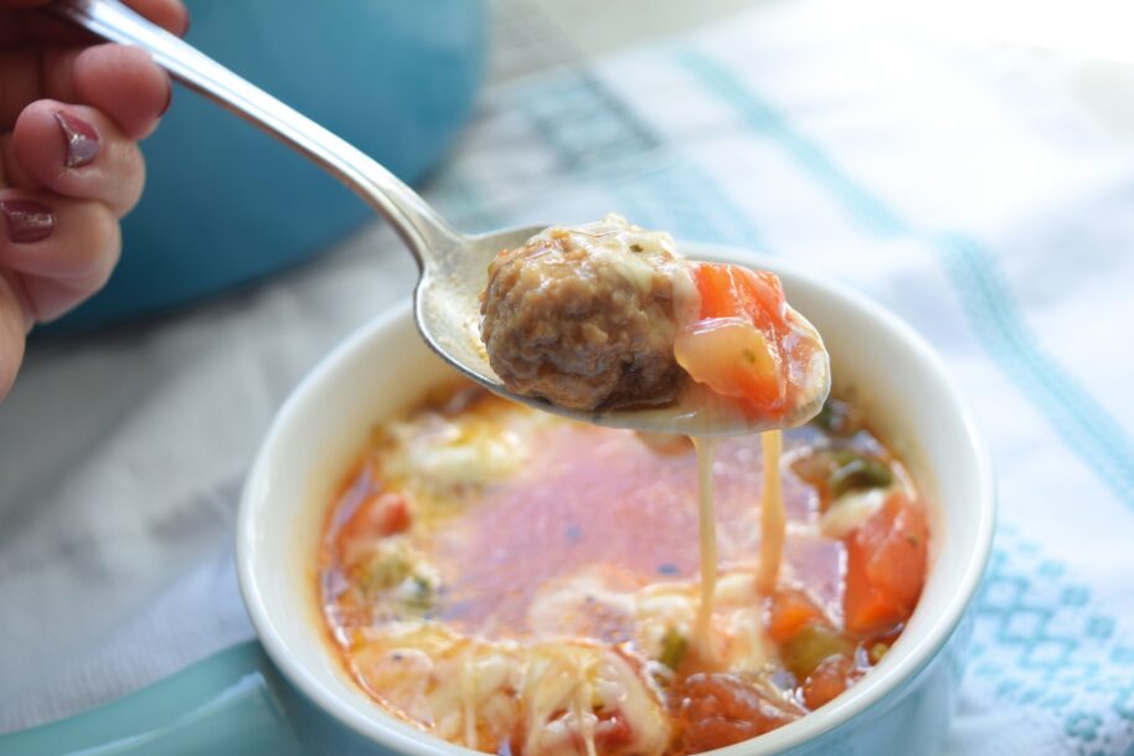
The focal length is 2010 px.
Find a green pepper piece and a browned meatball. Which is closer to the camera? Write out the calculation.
Green pepper piece: pixel (812, 648), depth ≈ 31.9 cm
Browned meatball: pixel (586, 317), depth ≈ 28.3 cm
Comparison: 28.3 < 31.9
Answer: browned meatball
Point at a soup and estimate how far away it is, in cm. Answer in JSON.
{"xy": [609, 577], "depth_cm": 33.9}
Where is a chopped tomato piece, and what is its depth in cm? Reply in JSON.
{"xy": [738, 337], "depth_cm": 28.9}
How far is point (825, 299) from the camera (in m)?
0.350
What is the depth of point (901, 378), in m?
0.344
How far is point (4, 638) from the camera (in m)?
0.373
